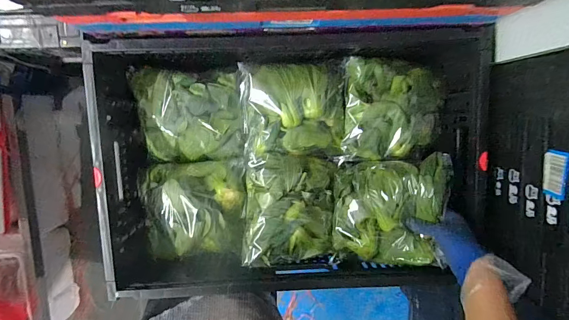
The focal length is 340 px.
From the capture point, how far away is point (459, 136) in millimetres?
560

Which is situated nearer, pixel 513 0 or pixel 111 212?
pixel 513 0

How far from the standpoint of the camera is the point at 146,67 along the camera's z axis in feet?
1.886

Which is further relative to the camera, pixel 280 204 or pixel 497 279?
pixel 280 204

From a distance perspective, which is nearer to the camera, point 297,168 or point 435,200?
point 435,200

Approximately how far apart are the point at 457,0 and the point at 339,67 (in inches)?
8.53

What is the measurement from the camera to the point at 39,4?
356 mm

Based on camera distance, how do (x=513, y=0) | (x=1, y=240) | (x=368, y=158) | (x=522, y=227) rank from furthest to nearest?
(x=1, y=240), (x=368, y=158), (x=522, y=227), (x=513, y=0)

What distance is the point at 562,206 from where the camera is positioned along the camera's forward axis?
0.409 metres

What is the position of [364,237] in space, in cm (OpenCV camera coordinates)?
(13.0, 12.7, 55.1)

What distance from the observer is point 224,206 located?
1.974ft

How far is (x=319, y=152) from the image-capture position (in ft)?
2.037

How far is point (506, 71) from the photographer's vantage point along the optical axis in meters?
0.483

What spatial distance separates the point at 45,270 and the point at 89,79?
791 mm

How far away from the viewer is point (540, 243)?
1.472 feet

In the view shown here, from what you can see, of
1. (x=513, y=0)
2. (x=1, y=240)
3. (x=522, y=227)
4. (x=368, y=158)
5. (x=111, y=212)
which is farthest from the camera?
(x=1, y=240)

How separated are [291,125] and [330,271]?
257 millimetres

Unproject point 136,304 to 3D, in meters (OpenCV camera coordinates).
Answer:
(-0.559, 0.544, 1.270)

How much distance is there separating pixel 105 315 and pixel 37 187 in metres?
0.563

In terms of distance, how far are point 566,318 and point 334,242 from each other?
0.310 metres

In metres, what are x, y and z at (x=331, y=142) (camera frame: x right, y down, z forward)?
(0.084, -0.031, 0.608)

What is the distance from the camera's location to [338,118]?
587mm

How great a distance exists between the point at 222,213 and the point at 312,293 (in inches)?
29.16
